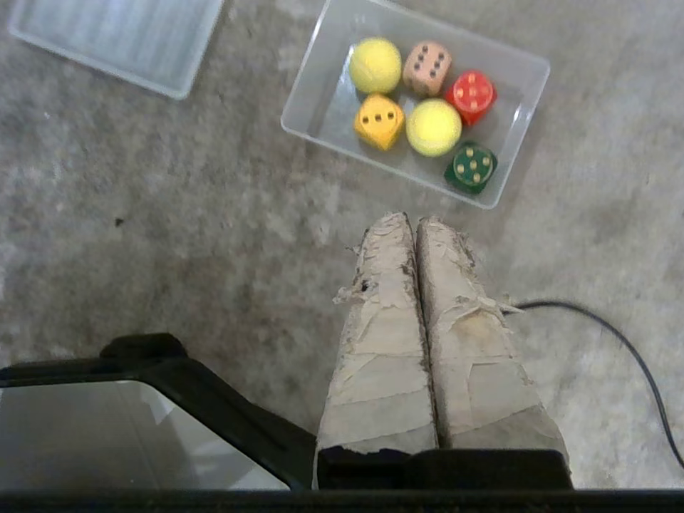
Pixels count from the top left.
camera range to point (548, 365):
0.559 m
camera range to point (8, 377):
0.397 m
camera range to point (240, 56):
0.611 m
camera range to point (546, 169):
0.557 m
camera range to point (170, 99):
0.626 m
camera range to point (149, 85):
0.624 m
